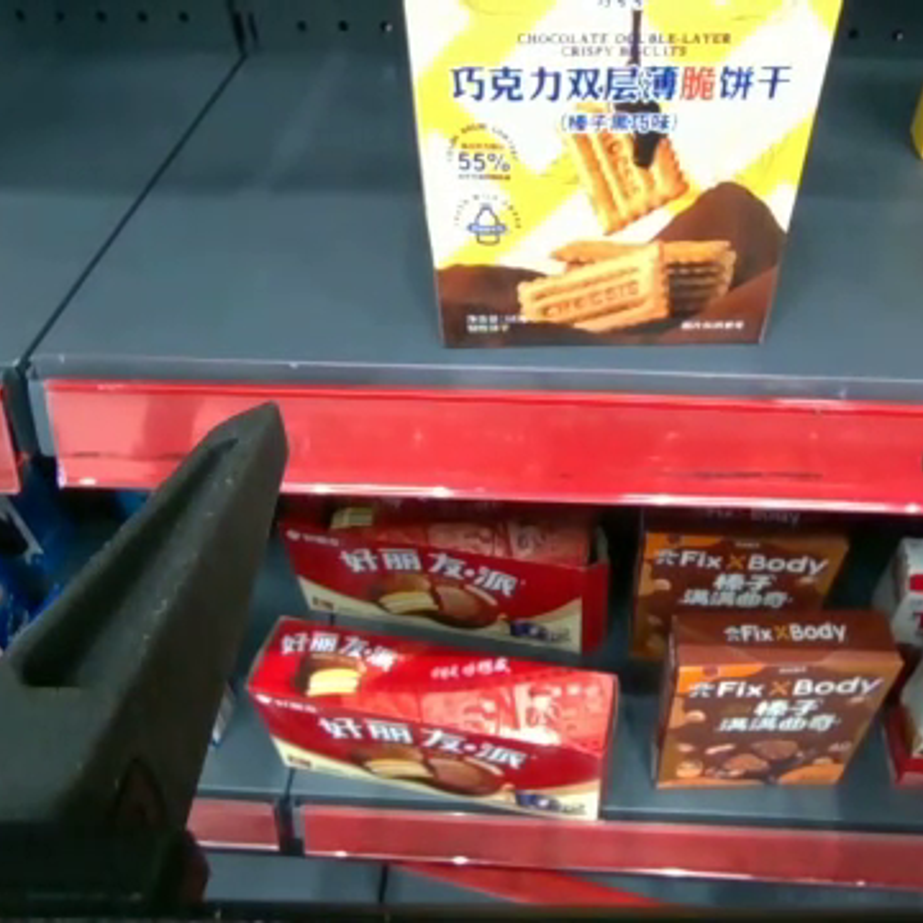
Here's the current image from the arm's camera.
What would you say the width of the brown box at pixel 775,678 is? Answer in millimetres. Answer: It's about 139 mm across.
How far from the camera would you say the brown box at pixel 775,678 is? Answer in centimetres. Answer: About 51.1 cm.
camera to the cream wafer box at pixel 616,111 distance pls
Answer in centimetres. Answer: I'd estimate 24.4 cm.
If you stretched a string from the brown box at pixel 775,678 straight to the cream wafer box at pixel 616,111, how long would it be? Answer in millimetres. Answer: About 374 mm apart.
